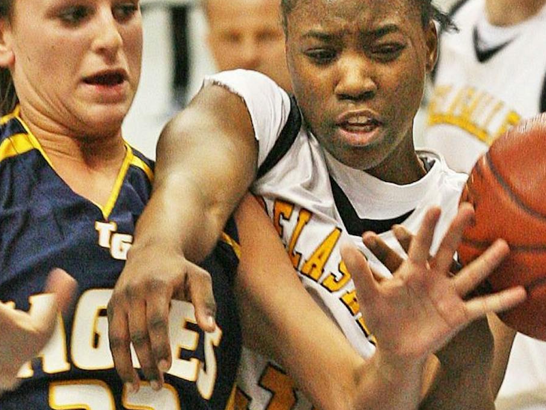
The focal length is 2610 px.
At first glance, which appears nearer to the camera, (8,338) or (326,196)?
(8,338)

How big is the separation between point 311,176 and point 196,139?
314 mm

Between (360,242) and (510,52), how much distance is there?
12.8 feet

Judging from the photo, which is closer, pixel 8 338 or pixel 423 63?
pixel 8 338

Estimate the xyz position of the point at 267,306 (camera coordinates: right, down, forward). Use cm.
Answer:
(-1, 19, 493)

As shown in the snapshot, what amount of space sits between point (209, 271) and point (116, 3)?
54 centimetres

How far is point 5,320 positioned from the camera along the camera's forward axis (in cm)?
408

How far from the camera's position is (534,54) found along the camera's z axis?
8786mm

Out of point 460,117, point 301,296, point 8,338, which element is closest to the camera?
point 8,338

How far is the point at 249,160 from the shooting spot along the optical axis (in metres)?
5.06

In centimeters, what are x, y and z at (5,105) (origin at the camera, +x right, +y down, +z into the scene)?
(-54, -20, 529)

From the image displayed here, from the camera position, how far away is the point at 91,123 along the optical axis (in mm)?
4886

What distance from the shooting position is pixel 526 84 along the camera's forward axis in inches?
343

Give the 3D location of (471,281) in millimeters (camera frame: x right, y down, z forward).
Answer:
(328, 126, 4324)

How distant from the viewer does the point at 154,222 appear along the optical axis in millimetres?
4564

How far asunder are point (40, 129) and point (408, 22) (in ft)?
2.43

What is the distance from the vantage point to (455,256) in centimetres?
500

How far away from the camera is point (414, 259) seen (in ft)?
13.9

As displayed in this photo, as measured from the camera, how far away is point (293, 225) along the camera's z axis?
16.8ft

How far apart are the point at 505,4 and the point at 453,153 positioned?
0.62 meters

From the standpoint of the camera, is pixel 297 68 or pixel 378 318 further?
pixel 297 68

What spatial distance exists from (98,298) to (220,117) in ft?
1.91

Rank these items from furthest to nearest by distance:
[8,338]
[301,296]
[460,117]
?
[460,117] > [301,296] > [8,338]
